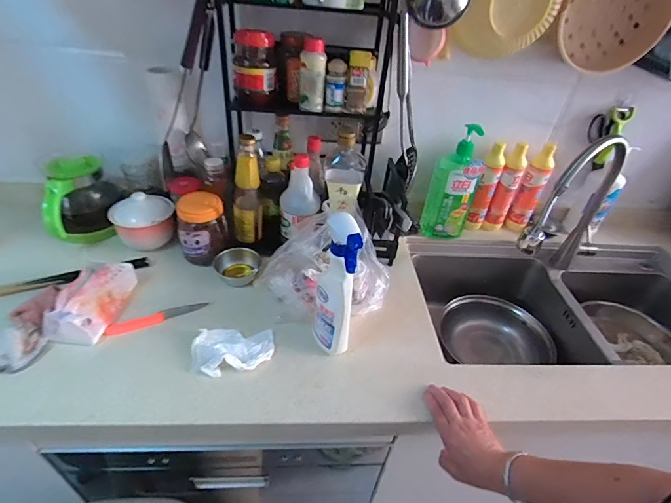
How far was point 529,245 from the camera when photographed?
33.45 inches

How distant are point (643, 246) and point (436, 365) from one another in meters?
0.811

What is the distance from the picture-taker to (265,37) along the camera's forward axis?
2.281 feet

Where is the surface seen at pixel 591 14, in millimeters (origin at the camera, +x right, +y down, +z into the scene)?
(562, -520, 833)

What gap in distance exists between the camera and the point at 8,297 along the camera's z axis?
686 mm

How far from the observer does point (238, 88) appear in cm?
73.1

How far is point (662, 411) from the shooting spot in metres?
0.656

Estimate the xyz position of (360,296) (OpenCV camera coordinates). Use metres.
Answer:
(0.047, 0.086, 0.727)

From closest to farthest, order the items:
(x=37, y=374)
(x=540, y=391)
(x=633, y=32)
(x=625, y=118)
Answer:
(x=37, y=374)
(x=540, y=391)
(x=633, y=32)
(x=625, y=118)

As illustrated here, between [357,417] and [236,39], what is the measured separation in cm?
69.5

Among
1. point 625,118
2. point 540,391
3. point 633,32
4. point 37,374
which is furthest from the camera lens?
point 625,118

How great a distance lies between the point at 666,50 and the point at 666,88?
0.217 m

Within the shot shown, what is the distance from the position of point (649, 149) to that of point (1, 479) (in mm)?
2073

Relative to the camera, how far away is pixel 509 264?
3.328 feet

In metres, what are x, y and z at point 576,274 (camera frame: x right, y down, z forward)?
(0.648, 0.063, 1.021)

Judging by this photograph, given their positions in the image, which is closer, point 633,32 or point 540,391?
point 540,391

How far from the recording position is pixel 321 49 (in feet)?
2.262

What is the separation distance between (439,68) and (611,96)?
1.467 feet

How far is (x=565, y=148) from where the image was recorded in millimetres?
1082

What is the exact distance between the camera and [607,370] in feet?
2.338

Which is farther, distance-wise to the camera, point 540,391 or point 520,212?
point 520,212

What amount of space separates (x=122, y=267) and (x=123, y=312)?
0.279 feet

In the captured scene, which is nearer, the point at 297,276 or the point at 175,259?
the point at 297,276
